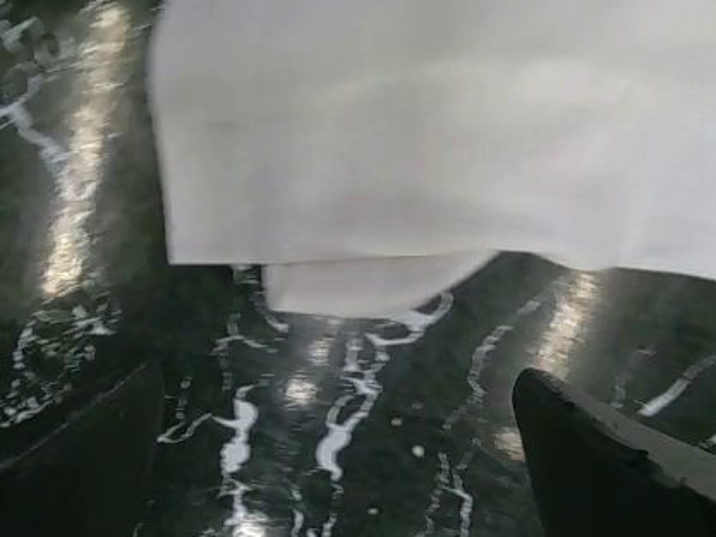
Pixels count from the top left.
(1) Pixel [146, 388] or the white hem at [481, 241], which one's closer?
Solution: pixel [146, 388]
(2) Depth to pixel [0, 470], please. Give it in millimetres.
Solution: 82 millimetres
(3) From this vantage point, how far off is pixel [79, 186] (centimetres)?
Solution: 19.3 centimetres
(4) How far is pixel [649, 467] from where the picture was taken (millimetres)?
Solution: 92 millimetres
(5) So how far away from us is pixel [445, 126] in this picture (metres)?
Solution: 0.201 metres
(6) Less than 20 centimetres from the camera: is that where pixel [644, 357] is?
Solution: no
